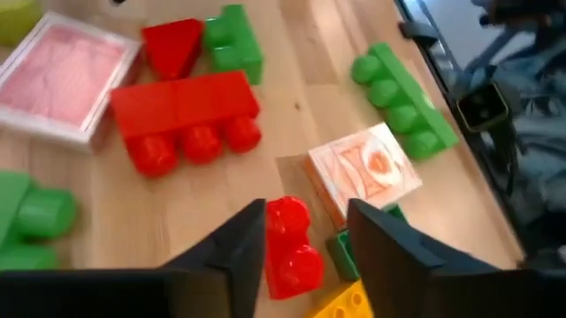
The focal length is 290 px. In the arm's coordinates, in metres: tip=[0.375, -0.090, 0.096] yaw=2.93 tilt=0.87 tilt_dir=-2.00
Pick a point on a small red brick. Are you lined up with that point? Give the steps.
Small red brick: at (288, 246)
Where the gripper would land if it went straight down: (269, 250)
Error right in the picture ~ 0.012 m
Error up in the picture ~ 0.003 m
Picture right, in the arm's axes = (cos(yaw), sin(yaw)) = (cos(2.93), sin(2.93)) = (-0.978, 0.210)
Picture up, in the arm's axes = (-sin(yaw), cos(yaw)) = (-0.210, -0.978)
Move = error right * picture right + error up * picture up = 0.012 * (-0.978, 0.210) + 0.003 * (-0.210, -0.978) = (-0.012, 0.000) m
Goal = tip + move = (0.375, -0.090) + (-0.012, 0.000) = (0.363, -0.090) m
Distance to move = sqrt((-0.012)**2 + 0.000**2) = 0.012 m
Lined up (within 0.02 m)? 0.012 < 0.02, so yes
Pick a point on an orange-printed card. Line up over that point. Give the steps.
Orange-printed card: at (375, 170)
Where the gripper would land if it went straight down: (269, 250)
Error right in the picture ~ 0.093 m
Error up in the picture ~ 0.075 m
Picture right, in the arm's axes = (cos(yaw), sin(yaw)) = (cos(2.93), sin(2.93)) = (-0.978, 0.210)
Picture up, in the arm's axes = (-sin(yaw), cos(yaw)) = (-0.210, -0.978)
Move = error right * picture right + error up * picture up = 0.093 * (-0.978, 0.210) + 0.075 * (-0.210, -0.978) = (-0.107, -0.054) m
Goal = tip + move = (0.375, -0.090) + (-0.107, -0.054) = (0.268, -0.144) m
Distance to move = sqrt((-0.107)**2 + (-0.054)**2) = 0.120 m
Lined up to begin with (within 0.02 m)? 0.120 >= 0.02, so no
